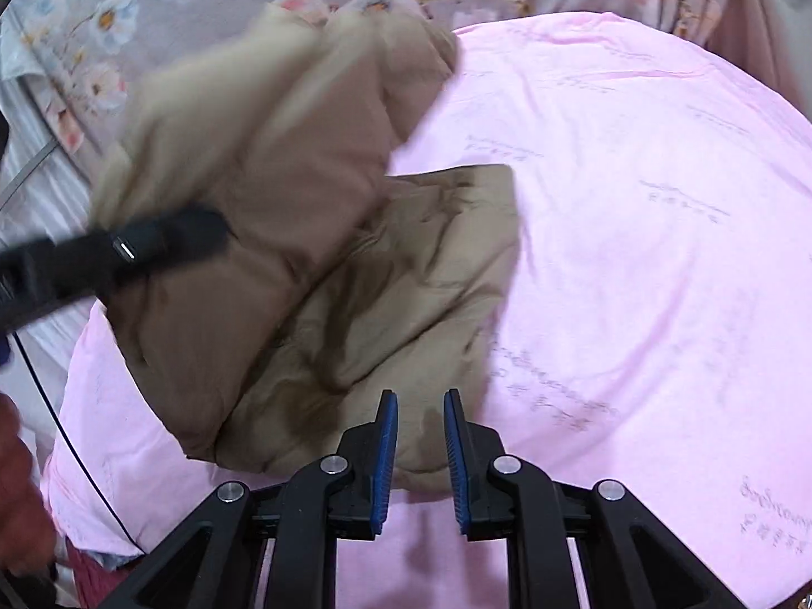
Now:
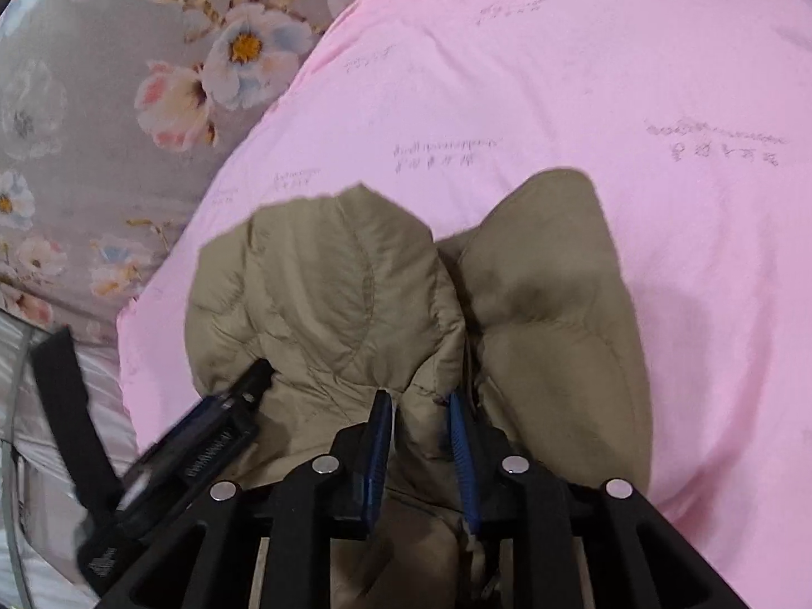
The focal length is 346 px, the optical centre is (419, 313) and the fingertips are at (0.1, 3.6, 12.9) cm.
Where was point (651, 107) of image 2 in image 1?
[647, 171]
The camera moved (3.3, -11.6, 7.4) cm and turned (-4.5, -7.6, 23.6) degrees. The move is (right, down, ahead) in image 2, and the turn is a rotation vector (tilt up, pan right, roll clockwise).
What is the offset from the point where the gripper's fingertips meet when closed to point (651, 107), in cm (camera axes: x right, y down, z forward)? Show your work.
Match in image 1: (647, 171)
Lens distortion: too large to triangulate
Estimated depth ≈ 15.0 cm
Right of the camera ≈ 14.5 cm
Down from the camera ≈ -12.9 cm
Offset = (right, down, depth) - fingertips = (14.5, -12.9, 15.0) - (0.1, 3.6, 12.9) = (14.4, -16.5, 2.1) cm
Between the fingers? no
